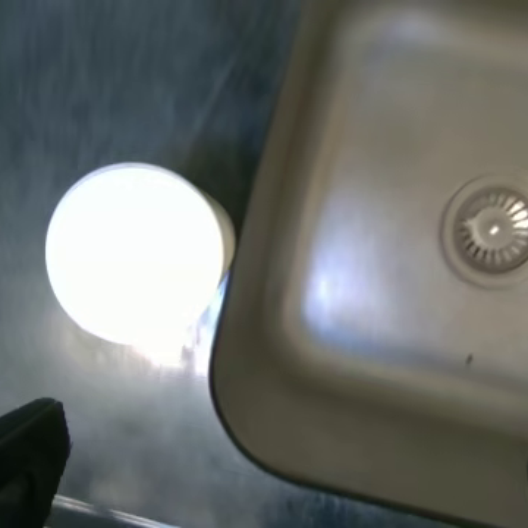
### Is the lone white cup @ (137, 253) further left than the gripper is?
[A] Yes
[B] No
A

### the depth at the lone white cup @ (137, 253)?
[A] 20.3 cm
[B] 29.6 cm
A

